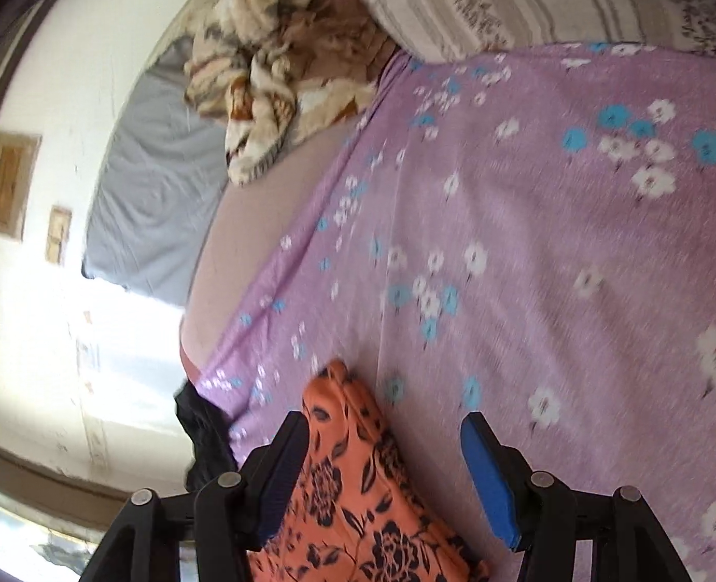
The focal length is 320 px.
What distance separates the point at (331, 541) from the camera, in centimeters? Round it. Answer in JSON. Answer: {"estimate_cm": 22}
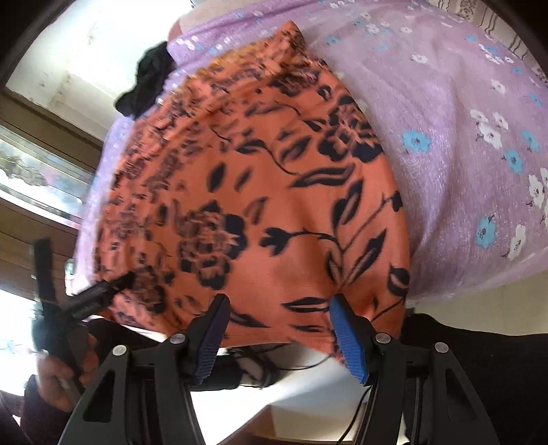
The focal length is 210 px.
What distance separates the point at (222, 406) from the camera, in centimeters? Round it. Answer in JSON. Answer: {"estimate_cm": 53}
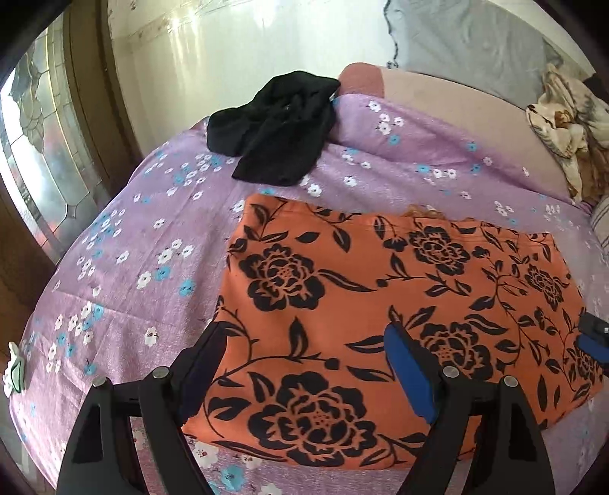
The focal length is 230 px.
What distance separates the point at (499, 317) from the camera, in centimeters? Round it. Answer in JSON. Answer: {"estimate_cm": 16}
